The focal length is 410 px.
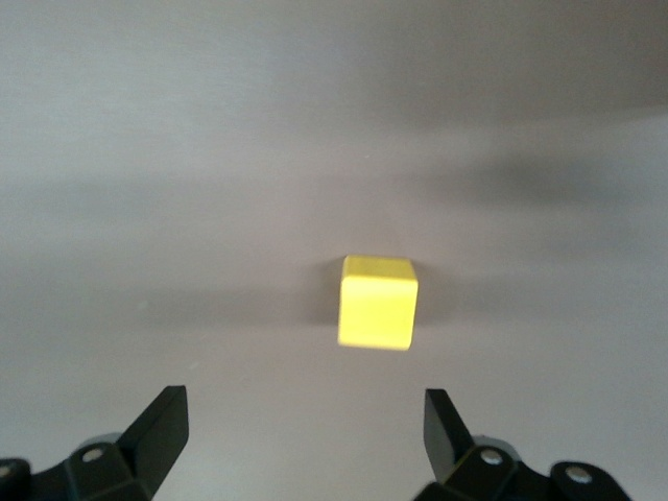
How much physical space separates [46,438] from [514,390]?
43.1 cm

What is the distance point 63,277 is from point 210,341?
13.1 centimetres

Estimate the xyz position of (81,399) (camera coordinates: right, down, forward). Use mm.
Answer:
(-232, 134, 364)

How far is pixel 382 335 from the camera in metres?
0.275

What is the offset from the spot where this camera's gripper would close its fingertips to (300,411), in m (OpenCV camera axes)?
(-0.021, 0.081, 0.191)

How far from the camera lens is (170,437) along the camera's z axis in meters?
0.135

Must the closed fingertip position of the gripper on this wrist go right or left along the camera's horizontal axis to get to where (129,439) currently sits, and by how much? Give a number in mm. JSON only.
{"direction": "left", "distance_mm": 48}

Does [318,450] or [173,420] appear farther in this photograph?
[318,450]

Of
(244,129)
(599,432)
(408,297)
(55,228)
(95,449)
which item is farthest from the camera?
(599,432)

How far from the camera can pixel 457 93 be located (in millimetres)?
272

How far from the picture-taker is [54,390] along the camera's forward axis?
363 millimetres

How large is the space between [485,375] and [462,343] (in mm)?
36

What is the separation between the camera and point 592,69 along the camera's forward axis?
0.863 ft

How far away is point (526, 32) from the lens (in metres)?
0.259

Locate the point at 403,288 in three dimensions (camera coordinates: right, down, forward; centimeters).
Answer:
(4.4, 2.4, 26.5)

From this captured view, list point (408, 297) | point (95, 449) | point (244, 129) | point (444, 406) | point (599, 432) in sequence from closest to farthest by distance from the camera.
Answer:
point (95, 449) < point (444, 406) < point (408, 297) < point (244, 129) < point (599, 432)

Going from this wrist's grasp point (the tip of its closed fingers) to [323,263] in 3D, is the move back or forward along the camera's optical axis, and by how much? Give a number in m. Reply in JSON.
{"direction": "forward", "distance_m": 0.150}

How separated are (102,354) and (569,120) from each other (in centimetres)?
41.1

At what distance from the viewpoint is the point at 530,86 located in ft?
0.880

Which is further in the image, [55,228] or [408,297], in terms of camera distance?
[55,228]

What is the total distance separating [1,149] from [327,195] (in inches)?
9.74

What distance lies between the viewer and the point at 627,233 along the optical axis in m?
0.293

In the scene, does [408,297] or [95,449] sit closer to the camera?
[95,449]

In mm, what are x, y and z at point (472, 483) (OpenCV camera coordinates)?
(32, 55, 95)

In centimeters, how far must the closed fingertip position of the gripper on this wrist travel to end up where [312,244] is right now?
16.0

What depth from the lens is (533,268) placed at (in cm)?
30.5

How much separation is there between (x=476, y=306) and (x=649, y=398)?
0.554 ft
